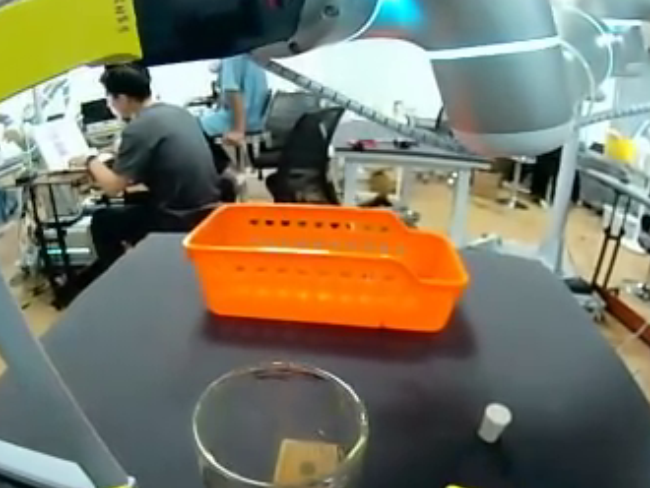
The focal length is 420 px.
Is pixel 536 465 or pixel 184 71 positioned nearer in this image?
pixel 536 465

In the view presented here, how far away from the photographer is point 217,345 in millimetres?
401

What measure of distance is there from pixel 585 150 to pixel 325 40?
5.365 metres

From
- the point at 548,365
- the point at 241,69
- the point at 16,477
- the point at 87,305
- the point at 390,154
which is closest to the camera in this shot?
the point at 16,477

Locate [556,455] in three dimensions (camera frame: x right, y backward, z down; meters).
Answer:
(0.198, -0.276, 0.161)

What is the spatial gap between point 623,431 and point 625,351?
1958mm

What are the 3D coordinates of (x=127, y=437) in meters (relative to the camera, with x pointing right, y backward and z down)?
(-0.158, -0.279, 0.149)

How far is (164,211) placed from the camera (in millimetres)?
1681

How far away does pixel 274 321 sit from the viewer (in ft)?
1.454

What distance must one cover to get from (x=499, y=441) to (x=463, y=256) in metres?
0.385

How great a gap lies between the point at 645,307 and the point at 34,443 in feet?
10.328

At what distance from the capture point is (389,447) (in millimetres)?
288

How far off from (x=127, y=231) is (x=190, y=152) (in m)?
0.491

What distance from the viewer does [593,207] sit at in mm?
4370

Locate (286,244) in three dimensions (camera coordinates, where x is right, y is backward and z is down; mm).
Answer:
(-50, -552, 1)

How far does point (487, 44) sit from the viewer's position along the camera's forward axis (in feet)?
0.767

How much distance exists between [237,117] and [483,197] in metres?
3.080

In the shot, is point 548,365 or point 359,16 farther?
point 548,365

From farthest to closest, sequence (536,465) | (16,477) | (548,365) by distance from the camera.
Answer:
(548,365), (536,465), (16,477)

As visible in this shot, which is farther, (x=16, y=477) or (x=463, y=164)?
(x=463, y=164)

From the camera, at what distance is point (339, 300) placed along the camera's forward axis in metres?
0.422

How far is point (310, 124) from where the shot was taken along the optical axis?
5.429 feet

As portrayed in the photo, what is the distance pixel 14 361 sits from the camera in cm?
17.0
